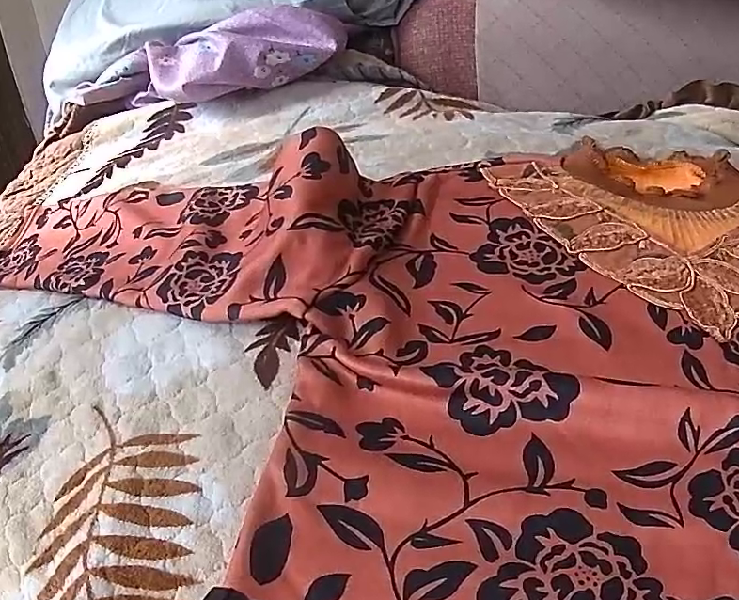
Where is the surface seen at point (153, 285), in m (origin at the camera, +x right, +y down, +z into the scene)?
(-0.157, -0.016, 0.400)

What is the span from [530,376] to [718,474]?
10.5cm

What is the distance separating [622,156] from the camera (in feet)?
1.51

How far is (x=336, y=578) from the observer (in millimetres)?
219

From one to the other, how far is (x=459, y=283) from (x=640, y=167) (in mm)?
214

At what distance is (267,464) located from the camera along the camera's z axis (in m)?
0.27

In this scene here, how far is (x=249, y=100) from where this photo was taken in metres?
0.64

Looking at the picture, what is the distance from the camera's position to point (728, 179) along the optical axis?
42.1 centimetres

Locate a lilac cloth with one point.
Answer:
(240, 57)

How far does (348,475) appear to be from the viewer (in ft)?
0.83

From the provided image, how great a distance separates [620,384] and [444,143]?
339 millimetres

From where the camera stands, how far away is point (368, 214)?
16.68 inches

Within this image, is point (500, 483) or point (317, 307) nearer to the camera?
point (500, 483)

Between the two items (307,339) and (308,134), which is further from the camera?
(308,134)

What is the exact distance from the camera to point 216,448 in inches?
11.53

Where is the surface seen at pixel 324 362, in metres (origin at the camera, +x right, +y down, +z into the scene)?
(-0.025, 0.034, 0.318)

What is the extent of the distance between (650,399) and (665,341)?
0.209ft

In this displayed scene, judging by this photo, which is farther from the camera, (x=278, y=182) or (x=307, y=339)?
(x=278, y=182)
